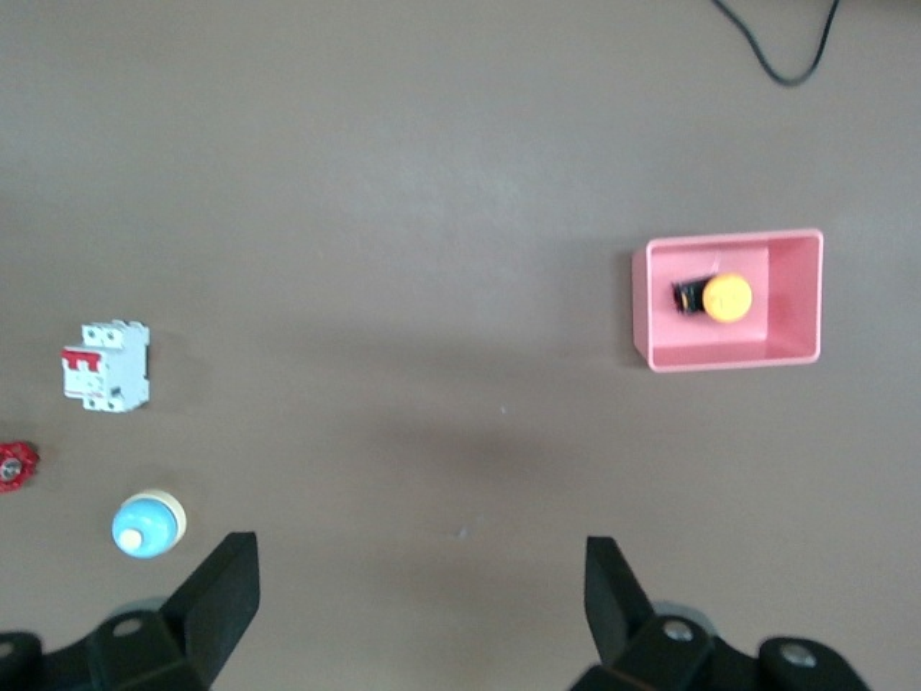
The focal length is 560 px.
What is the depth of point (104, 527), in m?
0.57
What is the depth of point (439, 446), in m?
0.55
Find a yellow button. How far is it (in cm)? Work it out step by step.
Position in the image: (727, 294)
Edges: (702, 297), (751, 297)
Span in the image = 751 - 702 = 49 px
Real span ≈ 3.8 cm
Depth = focal length * real span / span in the image = 560 * 3.8 / 49 = 43.4 cm
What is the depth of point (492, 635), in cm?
58.3
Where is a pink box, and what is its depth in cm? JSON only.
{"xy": [779, 262], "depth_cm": 50.5}
